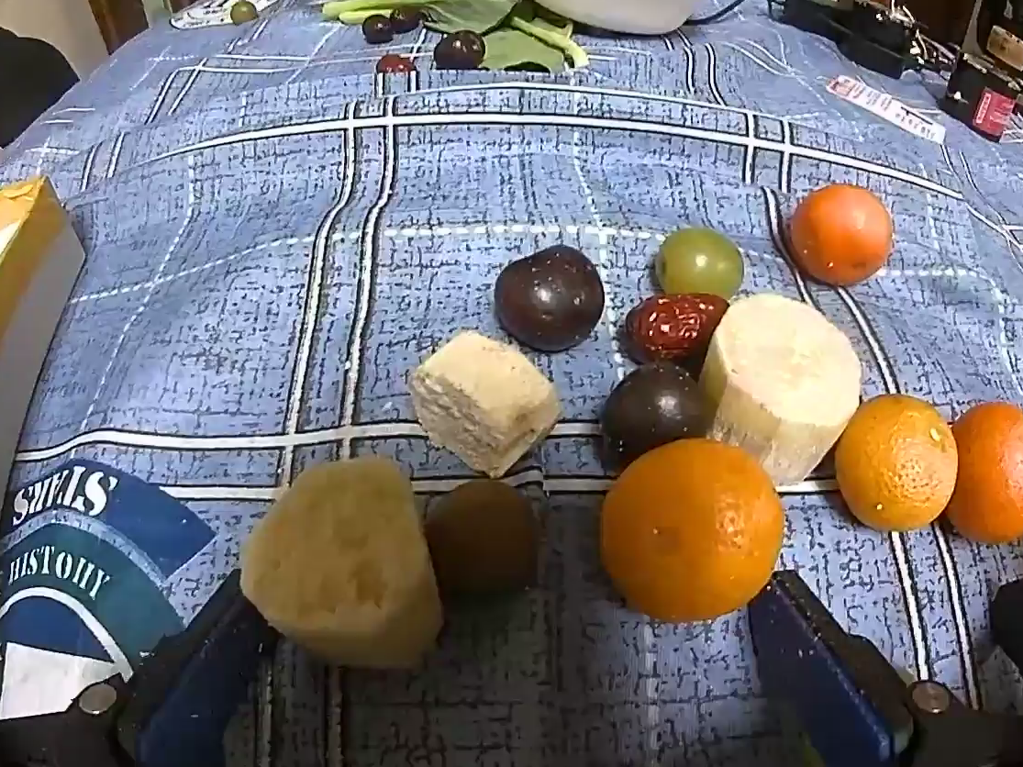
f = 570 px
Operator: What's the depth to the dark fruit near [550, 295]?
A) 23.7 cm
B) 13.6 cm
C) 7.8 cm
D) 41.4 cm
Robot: B)
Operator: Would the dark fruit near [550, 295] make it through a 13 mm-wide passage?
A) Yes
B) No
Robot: B)
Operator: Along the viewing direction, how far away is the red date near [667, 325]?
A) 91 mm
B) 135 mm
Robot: B)
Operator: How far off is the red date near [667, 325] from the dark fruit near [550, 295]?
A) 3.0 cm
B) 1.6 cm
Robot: A)
